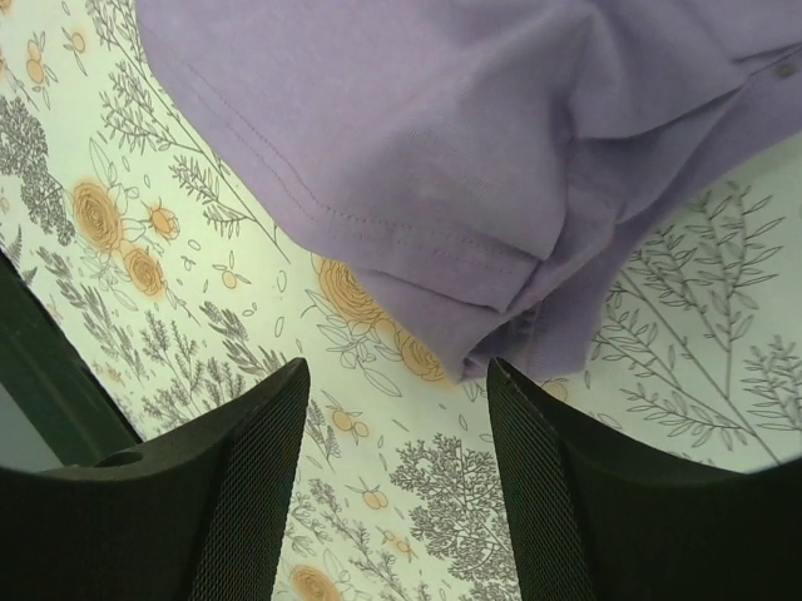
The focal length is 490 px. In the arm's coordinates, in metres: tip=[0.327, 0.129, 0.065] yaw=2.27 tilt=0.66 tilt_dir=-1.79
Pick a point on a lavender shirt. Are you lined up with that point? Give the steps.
Lavender shirt: at (483, 153)
Where the gripper would land if lowered vertically: (429, 337)
Offset right in the image ≈ 0.019 m
Offset up in the image ≈ 0.062 m
Image right, in the arm's axes = (cos(yaw), sin(yaw)) = (cos(2.27), sin(2.27)) = (-0.644, 0.765)
Image up, in the arm's axes = (-sin(yaw), cos(yaw)) = (-0.765, -0.644)
Move = offset right * image right + offset up * image up = 0.019 * (-0.644, 0.765) + 0.062 * (-0.765, -0.644) = (-0.060, -0.025) m
Goal = tip + move = (0.327, 0.129) + (-0.060, -0.025) = (0.267, 0.104) m
Distance to move = sqrt((-0.060)^2 + (-0.025)^2) = 0.065 m
Lined up (within 0.02 m)? 0.065 >= 0.02, so no
